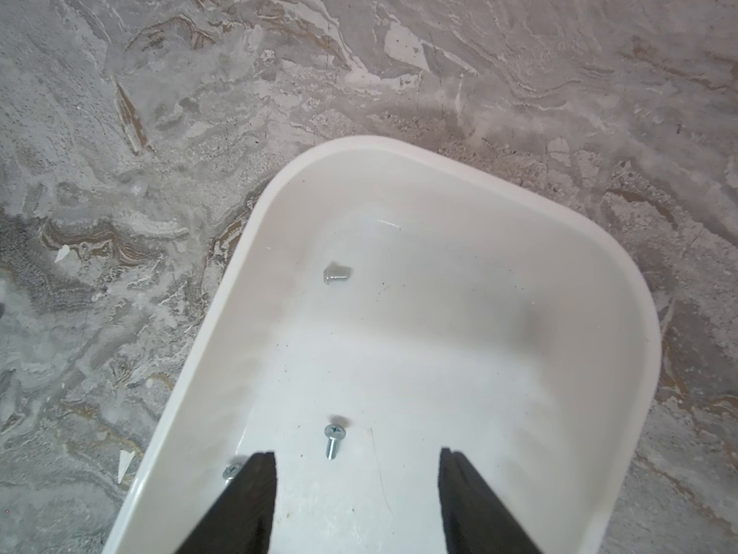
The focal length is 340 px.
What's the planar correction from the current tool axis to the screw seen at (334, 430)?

left 16mm, down 70mm

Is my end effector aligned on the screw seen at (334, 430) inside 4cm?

no

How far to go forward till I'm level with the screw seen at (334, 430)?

72mm

